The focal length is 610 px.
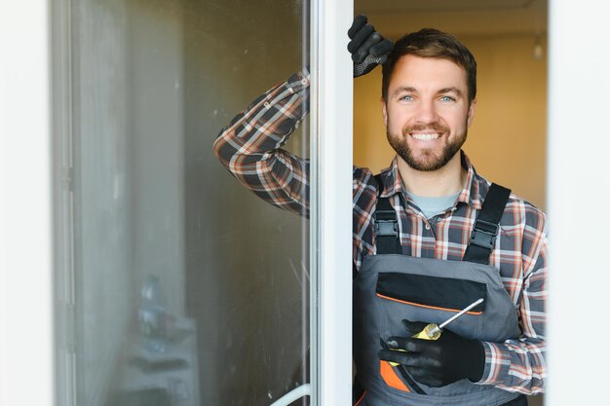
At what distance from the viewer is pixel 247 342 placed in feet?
3.59

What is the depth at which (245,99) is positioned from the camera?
3.60 feet

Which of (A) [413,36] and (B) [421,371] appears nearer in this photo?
(B) [421,371]

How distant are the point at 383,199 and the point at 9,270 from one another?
2.54 ft

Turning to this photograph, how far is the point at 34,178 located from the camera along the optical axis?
1001mm

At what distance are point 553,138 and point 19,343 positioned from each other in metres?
0.90

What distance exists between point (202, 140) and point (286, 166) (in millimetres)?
164

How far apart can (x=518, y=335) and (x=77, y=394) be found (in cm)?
91

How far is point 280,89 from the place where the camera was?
105 centimetres

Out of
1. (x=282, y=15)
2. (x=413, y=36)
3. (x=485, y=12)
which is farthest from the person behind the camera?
(x=485, y=12)

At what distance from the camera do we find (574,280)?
475mm

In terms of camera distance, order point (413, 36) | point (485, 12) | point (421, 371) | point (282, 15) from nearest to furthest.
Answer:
point (282, 15)
point (421, 371)
point (413, 36)
point (485, 12)

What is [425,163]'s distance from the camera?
140cm

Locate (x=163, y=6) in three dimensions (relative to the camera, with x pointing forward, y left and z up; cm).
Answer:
(106, 25, 34)

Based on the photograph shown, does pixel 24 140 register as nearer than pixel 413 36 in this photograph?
Yes

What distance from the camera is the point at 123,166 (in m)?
1.06

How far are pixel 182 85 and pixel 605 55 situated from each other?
2.48 feet

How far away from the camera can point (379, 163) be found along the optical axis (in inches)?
133

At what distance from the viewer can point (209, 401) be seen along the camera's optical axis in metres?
1.11

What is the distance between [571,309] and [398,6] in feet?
8.91

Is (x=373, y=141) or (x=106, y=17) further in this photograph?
(x=373, y=141)

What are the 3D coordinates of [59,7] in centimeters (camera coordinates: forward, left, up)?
(100, 40, 32)

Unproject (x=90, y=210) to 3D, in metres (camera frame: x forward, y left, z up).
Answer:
(1.05, 0.37, -0.01)
